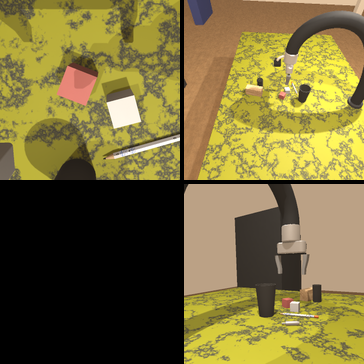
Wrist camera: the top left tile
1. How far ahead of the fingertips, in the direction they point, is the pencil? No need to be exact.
about 123 millimeters
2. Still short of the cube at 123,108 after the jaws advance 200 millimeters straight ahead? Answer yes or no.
no
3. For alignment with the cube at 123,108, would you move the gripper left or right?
right
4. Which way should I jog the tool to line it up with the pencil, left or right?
right
